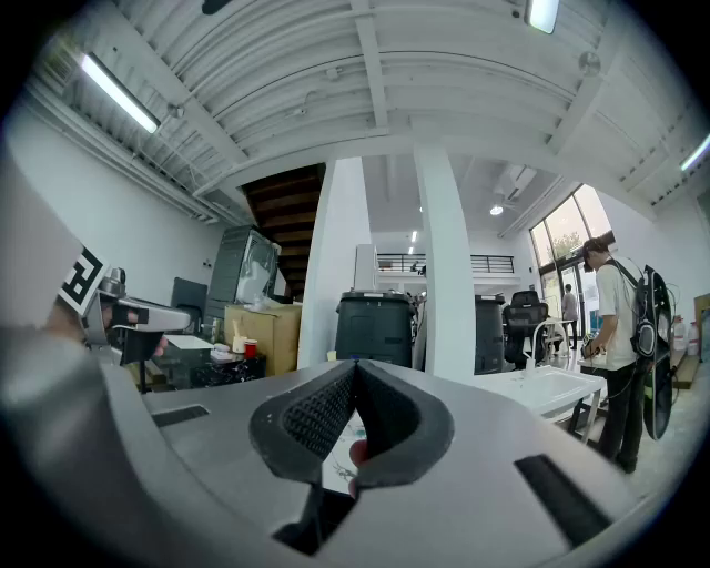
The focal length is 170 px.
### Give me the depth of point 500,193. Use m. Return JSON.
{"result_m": 3.943}

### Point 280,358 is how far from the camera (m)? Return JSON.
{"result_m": 0.985}

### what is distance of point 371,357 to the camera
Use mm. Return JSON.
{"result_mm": 1087}

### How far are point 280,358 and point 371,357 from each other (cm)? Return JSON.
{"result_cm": 61.0}

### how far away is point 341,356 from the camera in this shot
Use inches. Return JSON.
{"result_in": 44.7}

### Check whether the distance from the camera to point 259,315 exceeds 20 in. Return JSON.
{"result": true}

